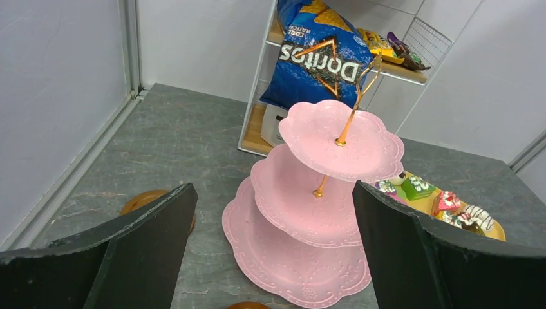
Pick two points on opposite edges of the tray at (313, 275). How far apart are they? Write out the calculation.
True size ~ 23.1 cm
Edge pixels: (223, 213), (354, 293)
Size in the image = sqrt((354 - 223)**2 + (293 - 213)**2) = 153 px
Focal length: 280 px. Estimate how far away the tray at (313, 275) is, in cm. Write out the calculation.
Distance = focal length * true size / size in the image = 280 * 23.1 / 153 = 42.3 cm
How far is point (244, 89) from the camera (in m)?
0.743
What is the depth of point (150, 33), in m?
0.658
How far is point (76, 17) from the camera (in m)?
0.457
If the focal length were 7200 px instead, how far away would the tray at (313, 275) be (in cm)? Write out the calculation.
Distance = focal length * true size / size in the image = 7200 * 23.1 / 153 = 1087.1 cm
